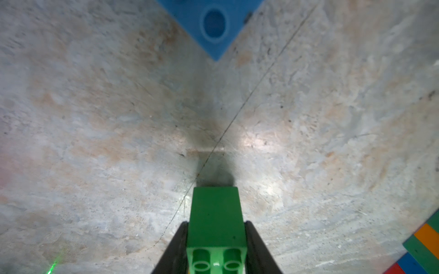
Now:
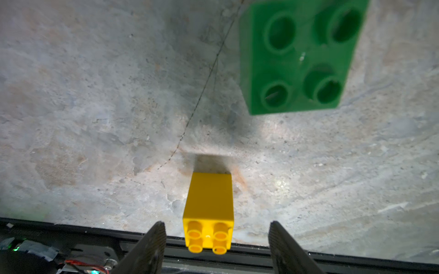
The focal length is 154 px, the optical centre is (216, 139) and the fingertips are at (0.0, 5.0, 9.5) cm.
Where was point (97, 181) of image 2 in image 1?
[95, 259]
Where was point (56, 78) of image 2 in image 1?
[67, 208]
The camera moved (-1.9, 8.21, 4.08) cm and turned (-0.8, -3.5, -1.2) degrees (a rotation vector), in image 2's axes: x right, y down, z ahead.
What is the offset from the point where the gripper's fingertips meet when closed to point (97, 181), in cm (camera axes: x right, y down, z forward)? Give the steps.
In image 1: (95, 259)
Lens distortion: small, but non-square pixels can throw off triangulation
Depth ≈ 13.4 cm
Right of the camera ≈ -10.4 cm
Down from the camera ≈ 3.4 cm
From the fingertips = (right, down, depth) - fingertips = (-10.4, 3.4, 13.4) - (0.0, 5.0, 9.5) = (-10.4, -1.6, 3.9) cm
Between the fingers? no
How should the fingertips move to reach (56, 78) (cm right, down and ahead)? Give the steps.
In image 1: (67, 208)
Lens distortion: small
Corrected for the turn = (67, 208) rotated by (0.8, 3.5, 1.2) degrees = (84, 199)
Disparity in y = 199 - 78 = 121 px
Pixels from centre = 199 - 139 = 60 px
Depth = (focal length * move down - pixels from centre * move ahead) / disparity = (154 * 8.21 - 60 * 4.08) / 121 = (1264.34 - 244.8) / 121 = 1019.54 / 121 = 8.4 cm
Right of the camera = (x - centre x) * depth / focal length = (56 - 216) * 8.4 / 154 = -8.7 cm
Down from the camera = (y - centre y) * depth / focal length = (78 - 139) * 8.4 / 154 = -3.3 cm
From the fingertips = (right, down, depth) - fingertips = (-8.7, -3.3, 8.4) - (0.0, 5.0, 9.5) = (-8.7, -8.3, -1.1) cm
Between the fingers? no
